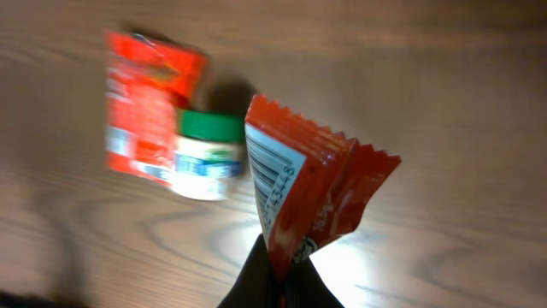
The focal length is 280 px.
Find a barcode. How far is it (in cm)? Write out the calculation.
Location: (118, 136)
Opposite edges: (117, 153), (119, 128)
Apparent size = √((119 − 117)² + (153 − 128)²) = 25 px
Physical size ≈ 3.1 cm
Distance = focal length × physical size ÷ apparent size = 280 × 3.1 ÷ 25 = 34.7 cm
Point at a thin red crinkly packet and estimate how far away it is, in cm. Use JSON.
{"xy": [156, 68], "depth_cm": 30.4}
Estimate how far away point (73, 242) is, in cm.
40.9
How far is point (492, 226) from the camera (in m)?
0.256
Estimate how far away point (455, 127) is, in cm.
25.4
